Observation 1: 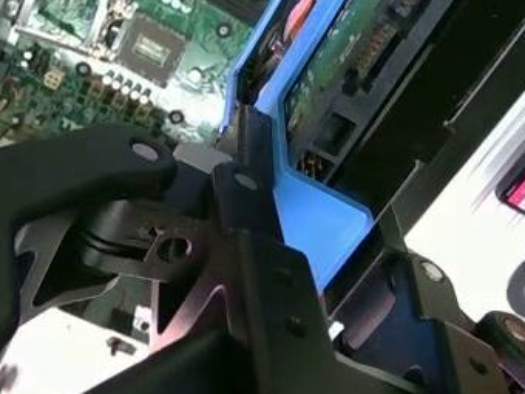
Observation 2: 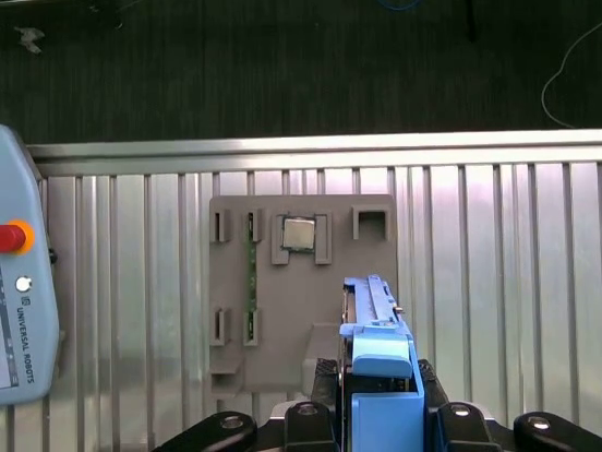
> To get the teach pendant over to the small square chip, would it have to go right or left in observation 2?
right
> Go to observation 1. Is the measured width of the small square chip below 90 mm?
yes
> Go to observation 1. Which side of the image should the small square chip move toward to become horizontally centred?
right
